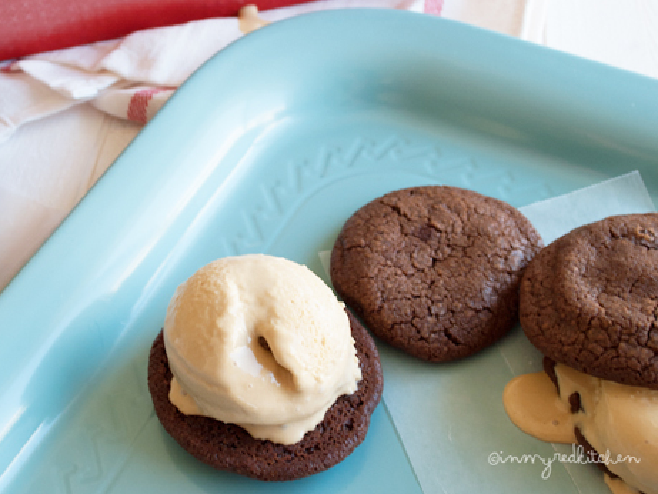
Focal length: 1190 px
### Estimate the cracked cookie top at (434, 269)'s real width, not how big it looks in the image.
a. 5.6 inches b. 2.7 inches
b

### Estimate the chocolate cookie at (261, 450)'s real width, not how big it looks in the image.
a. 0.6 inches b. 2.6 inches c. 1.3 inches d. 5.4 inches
b

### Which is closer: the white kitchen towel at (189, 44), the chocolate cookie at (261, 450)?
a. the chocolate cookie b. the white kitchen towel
a

